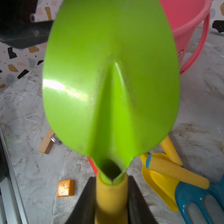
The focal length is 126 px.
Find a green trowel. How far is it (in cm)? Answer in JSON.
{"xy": [109, 78], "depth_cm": 5.2}
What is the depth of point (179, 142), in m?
0.275
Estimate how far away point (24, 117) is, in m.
0.425
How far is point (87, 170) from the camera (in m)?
0.291
